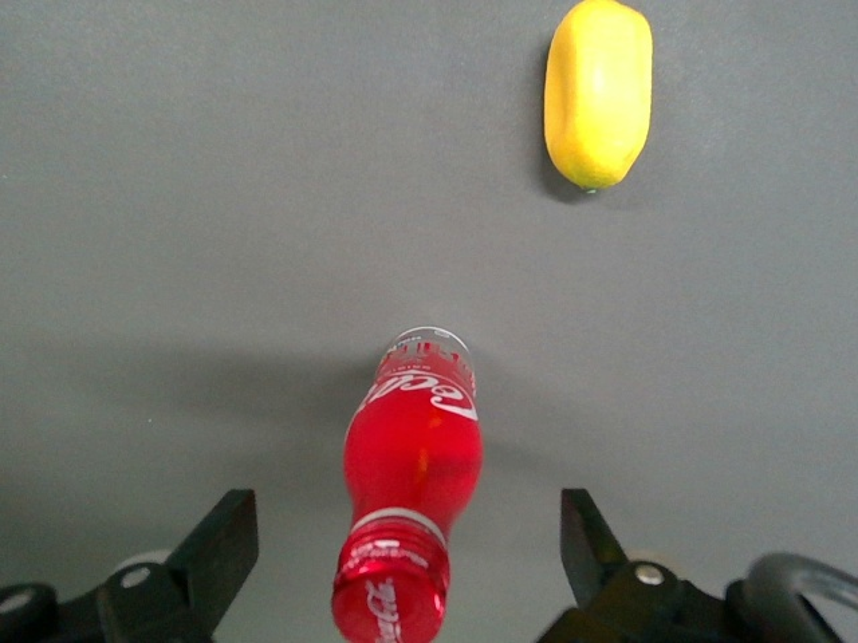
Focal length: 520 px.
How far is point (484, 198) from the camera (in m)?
0.28
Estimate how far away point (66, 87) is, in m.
0.27
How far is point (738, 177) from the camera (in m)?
0.28
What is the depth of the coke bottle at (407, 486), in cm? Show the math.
Real size: about 4.1 cm
Edges: (346, 481), (473, 492)
Size in the image = sqrt((473 - 346)^2 + (492 - 481)^2) = 127 px
Depth = focal length * real size / size in the image = 520 * 4.1 / 127 = 16.8 cm
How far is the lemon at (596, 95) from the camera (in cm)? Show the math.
Real size: about 5.1 cm
Edges: (543, 94), (651, 97)
Size in the image = sqrt((651 - 543)^2 + (97 - 94)^2) = 108 px
Depth = focal length * real size / size in the image = 520 * 5.1 / 108 = 24.6 cm
